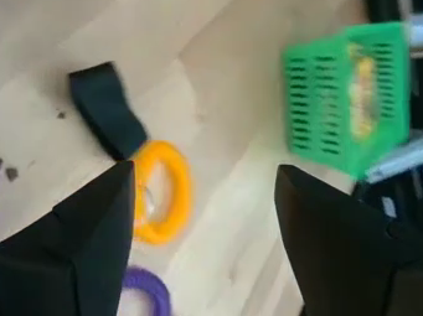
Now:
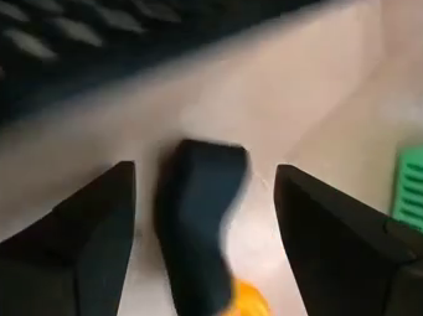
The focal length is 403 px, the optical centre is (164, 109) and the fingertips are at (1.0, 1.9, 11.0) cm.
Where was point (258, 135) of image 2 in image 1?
[139, 51]
